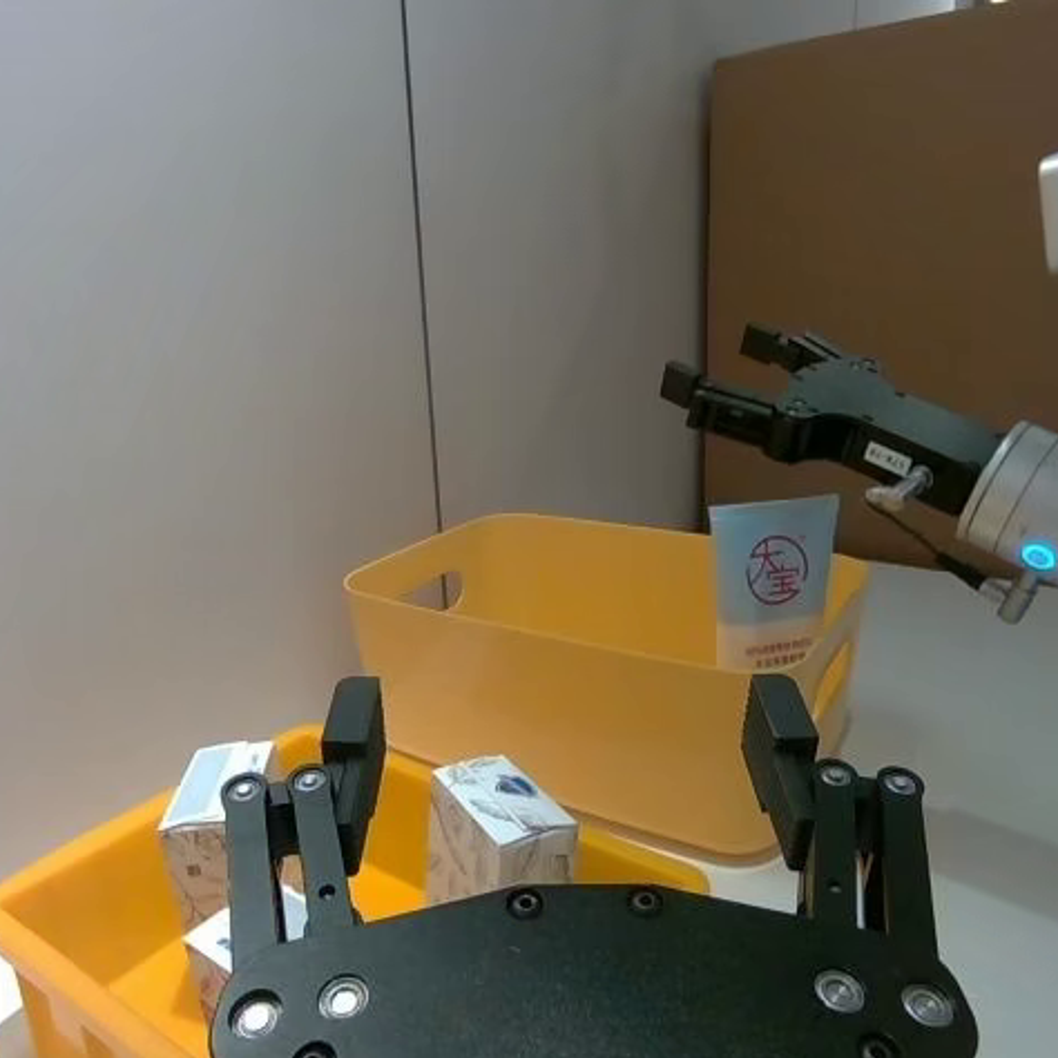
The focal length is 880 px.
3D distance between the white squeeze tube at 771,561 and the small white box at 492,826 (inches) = 9
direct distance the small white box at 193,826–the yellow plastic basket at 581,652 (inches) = 8
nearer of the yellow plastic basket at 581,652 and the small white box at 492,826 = small white box
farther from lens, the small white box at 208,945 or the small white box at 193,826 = small white box at 193,826
